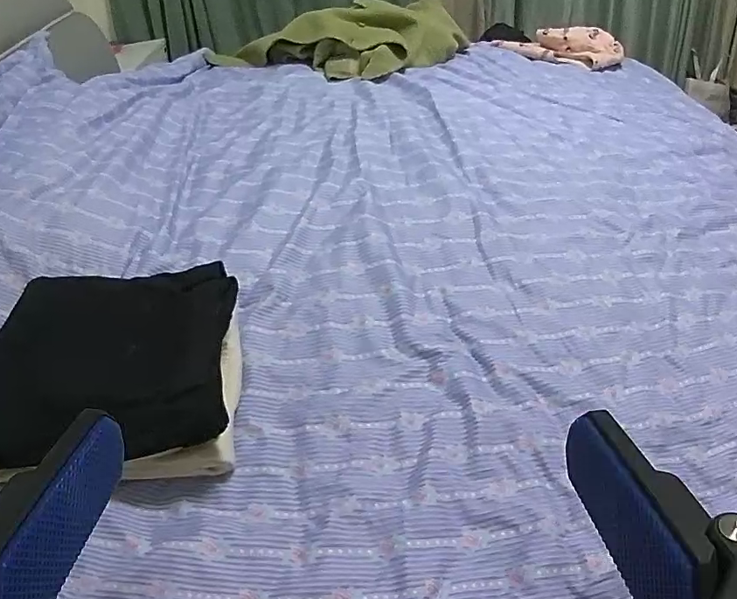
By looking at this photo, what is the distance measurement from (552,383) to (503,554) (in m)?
0.221

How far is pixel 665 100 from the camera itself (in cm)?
131.6

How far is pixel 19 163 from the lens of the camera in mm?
821

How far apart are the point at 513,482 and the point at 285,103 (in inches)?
40.36

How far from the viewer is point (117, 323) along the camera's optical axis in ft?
1.863

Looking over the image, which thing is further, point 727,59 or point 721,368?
point 727,59

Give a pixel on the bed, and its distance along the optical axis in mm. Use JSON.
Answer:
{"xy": [439, 236], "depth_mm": 810}

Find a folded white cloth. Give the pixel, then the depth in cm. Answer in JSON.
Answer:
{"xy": [208, 463], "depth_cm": 52.0}

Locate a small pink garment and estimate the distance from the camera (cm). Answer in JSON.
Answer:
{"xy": [583, 46], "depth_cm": 150.8}

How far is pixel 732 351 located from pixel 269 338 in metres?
0.633

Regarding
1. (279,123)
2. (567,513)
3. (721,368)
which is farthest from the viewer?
(279,123)

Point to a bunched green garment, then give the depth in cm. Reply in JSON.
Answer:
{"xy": [358, 39], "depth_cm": 139.7}

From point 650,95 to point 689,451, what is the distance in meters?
1.191

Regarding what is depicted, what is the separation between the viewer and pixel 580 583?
0.440m

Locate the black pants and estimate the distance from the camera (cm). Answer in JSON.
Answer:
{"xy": [106, 358], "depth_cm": 52.8}

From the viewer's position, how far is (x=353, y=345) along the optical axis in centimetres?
66.8

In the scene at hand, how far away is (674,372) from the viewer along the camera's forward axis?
1.989 ft

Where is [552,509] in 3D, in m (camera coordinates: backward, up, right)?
(-0.500, -0.216, 0.188)

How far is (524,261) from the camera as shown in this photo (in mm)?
764

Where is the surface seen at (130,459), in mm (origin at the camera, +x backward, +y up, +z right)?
(-484, -163, -234)

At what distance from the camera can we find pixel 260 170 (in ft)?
3.206

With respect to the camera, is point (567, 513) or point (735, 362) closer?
point (567, 513)
